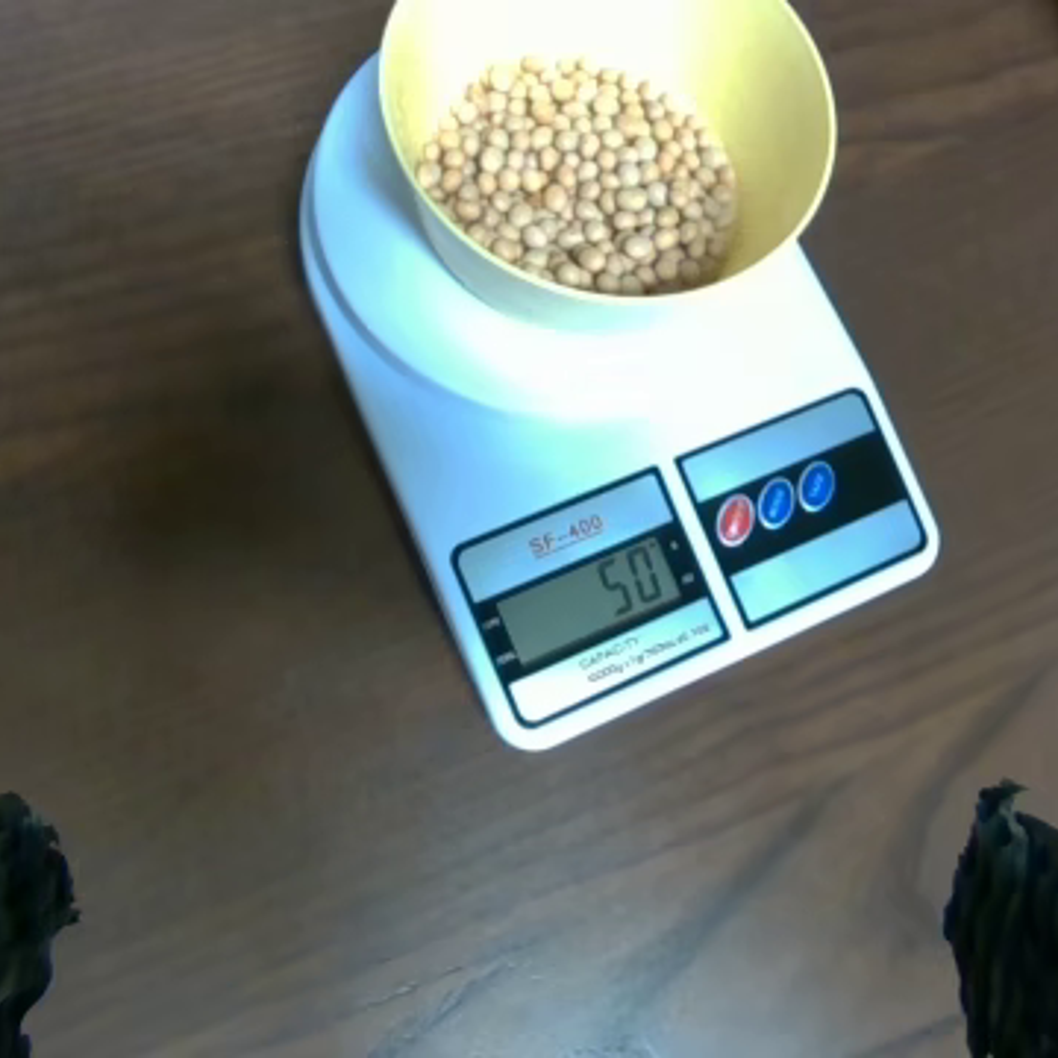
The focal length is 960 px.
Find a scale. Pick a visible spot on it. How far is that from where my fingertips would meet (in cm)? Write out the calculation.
Where the fingertips would meet: at (507, 868), depth: about 9.5 cm
Scale: at (656, 486), depth: about 28.1 cm
Ahead = object depth - fingertip depth = 28.1 - 9.5 = 18.6 cm
Right of the fingertips: about 4.2 cm
Down from the fingertips: about -4.7 cm
Total distance = sqrt(ahead^2 + right^2 + down^2) = sqrt(18.6^2 + 4.2^2 + (-4.7)^2) = 19.6 cm
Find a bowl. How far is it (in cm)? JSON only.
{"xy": [727, 54], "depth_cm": 27.3}
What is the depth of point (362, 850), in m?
0.265
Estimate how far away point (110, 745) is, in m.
0.263
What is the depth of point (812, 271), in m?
0.304
